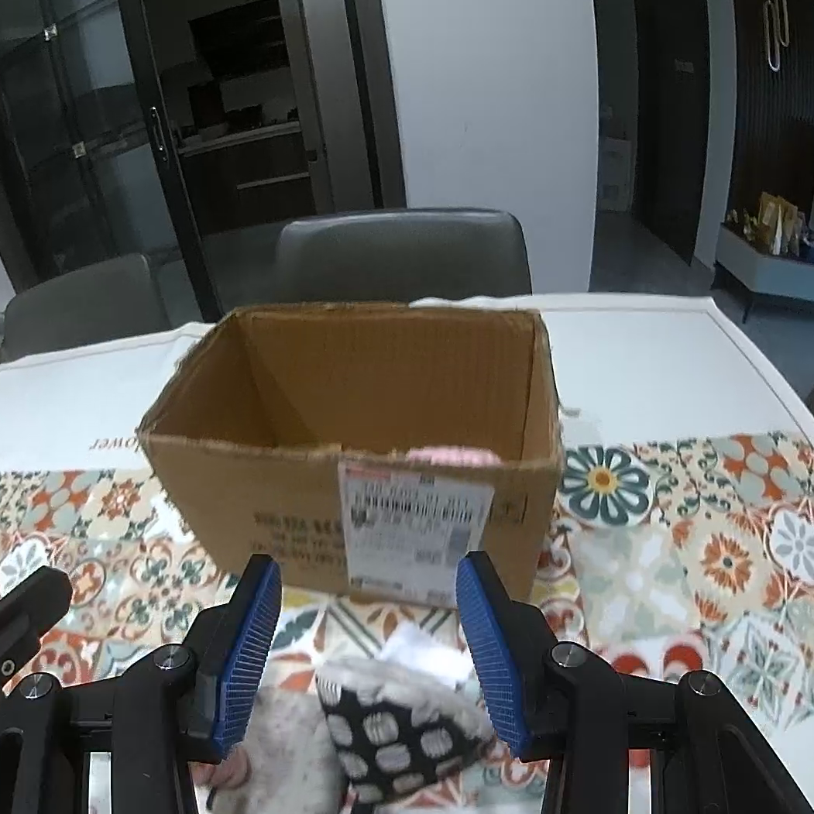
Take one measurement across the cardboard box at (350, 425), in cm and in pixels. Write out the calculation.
Actual size ≈ 19.6 cm
Edges: (341, 593), (357, 304)
Size in pixels = √((357 − 341)² + (593 − 304)²) = 289 px
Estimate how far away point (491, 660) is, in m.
0.087
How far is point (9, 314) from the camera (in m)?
0.687
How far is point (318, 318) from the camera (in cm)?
33.0
